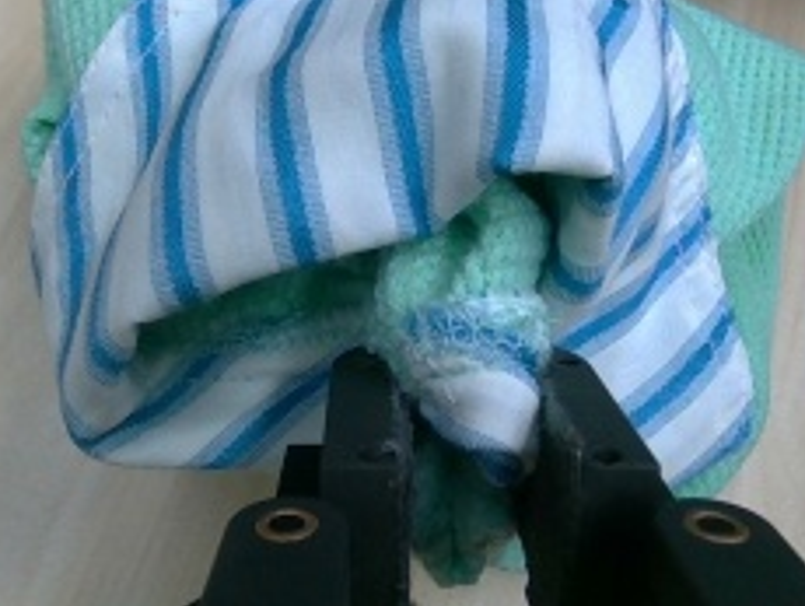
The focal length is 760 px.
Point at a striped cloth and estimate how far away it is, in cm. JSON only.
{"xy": [383, 148], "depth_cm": 8.5}
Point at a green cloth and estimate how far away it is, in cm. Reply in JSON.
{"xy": [771, 131], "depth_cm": 13.1}
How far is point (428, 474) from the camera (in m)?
0.10
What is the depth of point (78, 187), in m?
0.10
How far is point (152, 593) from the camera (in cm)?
15.5
